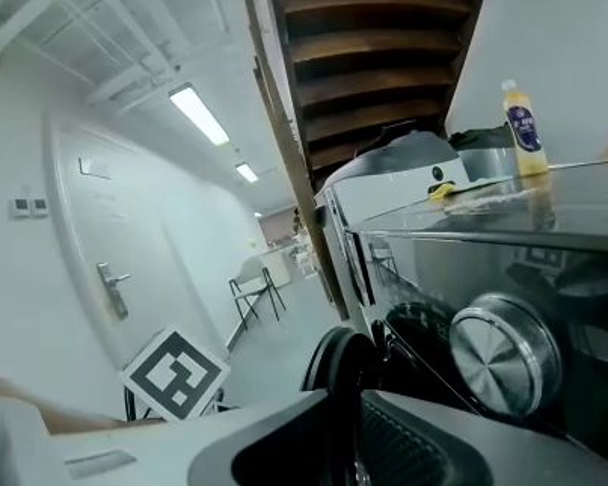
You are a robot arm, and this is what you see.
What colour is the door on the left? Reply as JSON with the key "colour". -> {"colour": "white"}
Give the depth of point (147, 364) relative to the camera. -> Roughly 0.143 m.
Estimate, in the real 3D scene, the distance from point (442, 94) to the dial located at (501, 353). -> About 2.032 m.
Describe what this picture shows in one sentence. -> A tilted wide-angle view from a gripper shows a shiny dark appliance with a round metal knob and a bottle of yellow liquid on top, with a wooden staircase overhead and a hallway with a door and a folding chair to the left.
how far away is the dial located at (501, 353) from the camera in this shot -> I'd estimate 0.068 m.
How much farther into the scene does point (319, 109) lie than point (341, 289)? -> Approximately 0.193 m.
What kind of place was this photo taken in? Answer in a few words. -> Indoors, in a white-walled hallway
